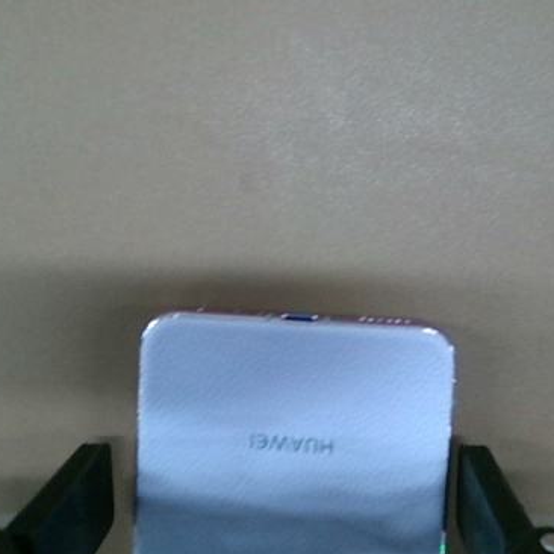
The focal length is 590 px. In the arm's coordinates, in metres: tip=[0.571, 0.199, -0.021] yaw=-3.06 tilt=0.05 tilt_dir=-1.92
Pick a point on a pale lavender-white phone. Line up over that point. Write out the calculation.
Pale lavender-white phone: at (295, 451)
Going straight down, the gripper lands at: (285, 458)
Error right in the image ≈ 0.004 m
Error up in the image ≈ 0.014 m
Image right, in the arm's axes = (cos(yaw), sin(yaw)) = (cos(-3.06), sin(-3.06)) = (-0.997, -0.082)
Image up, in the arm's axes = (-sin(yaw), cos(yaw)) = (0.082, -0.997)
Move = error right * image right + error up * image up = 0.004 * (-0.997, -0.082) + 0.014 * (0.082, -0.997) = (-0.003, -0.014) m
New position = tip + move = (0.571, 0.199) + (-0.003, -0.014) = (0.568, 0.185) m
Distance to move = sqrt((-0.003)^2 + (-0.014)^2) = 0.014 m
Lined up already (within 0.02 m)? 0.014 < 0.02, so yes
